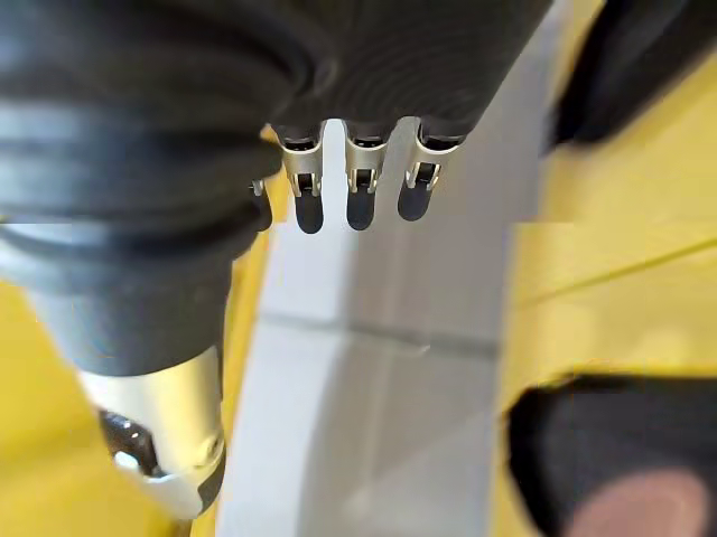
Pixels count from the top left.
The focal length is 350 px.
- What's the range from the camera to point x=221, y=329?
A: 65 millimeters
B: 95 millimeters
- B
- distance from camera to point x=114, y=382?
A: 88 millimeters
B: 134 millimeters
C: 203 millimeters
D: 58 millimeters
- A
- For this image, is point x=467, y=59 less than 30 millimeters away from the camera?
A: No
B: Yes
- A
- Calculate the distance from point x=634, y=131 to point x=467, y=59.
A: 328 millimeters
B: 158 millimeters
C: 77 millimeters
- A
- I'd like the distance from the camera to point x=103, y=133.
A: 51 millimeters
B: 23 millimeters
- A
- Please give distance of point x=179, y=437 from point x=114, y=382.
A: 29 millimeters
B: 63 millimeters
- A
- Find the real distance, not the image one, between point x=103, y=133 and point x=201, y=236.
A: 11 millimeters
B: 22 millimeters
C: 6 millimeters
D: 3 millimeters
- B
- Please tell me the depth of point x=179, y=437 as seen from the camera.
A: 107 millimeters
B: 229 millimeters
C: 23 millimeters
D: 49 millimeters
- A
